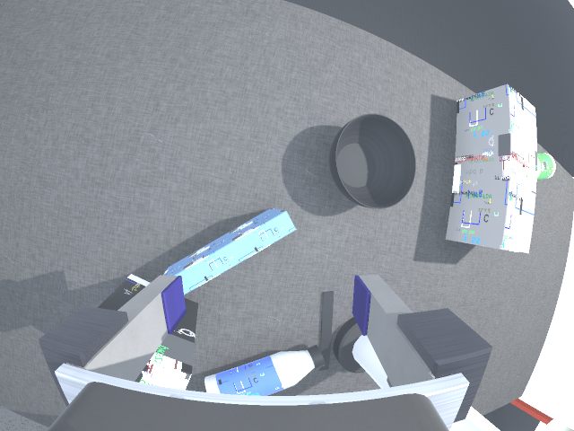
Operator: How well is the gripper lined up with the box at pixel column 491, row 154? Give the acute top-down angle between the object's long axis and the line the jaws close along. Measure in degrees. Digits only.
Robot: 80
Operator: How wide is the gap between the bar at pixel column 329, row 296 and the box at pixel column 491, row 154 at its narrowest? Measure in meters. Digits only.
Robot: 0.203
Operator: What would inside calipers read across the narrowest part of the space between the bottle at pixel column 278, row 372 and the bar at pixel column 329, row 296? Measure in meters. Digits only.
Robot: 0.009
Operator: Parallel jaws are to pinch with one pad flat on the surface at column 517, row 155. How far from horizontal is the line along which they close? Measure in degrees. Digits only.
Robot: 90
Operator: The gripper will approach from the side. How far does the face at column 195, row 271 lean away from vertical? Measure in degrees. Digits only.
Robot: 89
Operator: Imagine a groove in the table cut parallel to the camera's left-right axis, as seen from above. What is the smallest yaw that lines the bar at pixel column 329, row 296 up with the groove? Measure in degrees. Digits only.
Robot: 90
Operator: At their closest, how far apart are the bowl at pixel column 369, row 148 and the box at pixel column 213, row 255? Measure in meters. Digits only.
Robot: 0.068
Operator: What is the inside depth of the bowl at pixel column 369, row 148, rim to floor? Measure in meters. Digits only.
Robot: 0.053
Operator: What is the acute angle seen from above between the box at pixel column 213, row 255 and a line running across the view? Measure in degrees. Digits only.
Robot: 29
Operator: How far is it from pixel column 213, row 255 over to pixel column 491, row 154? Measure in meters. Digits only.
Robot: 0.380
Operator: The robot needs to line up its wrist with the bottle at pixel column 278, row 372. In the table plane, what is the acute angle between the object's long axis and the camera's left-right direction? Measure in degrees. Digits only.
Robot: 17
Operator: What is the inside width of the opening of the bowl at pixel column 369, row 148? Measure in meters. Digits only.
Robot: 0.105
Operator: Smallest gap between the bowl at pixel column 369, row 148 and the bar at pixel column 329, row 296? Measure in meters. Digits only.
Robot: 0.115
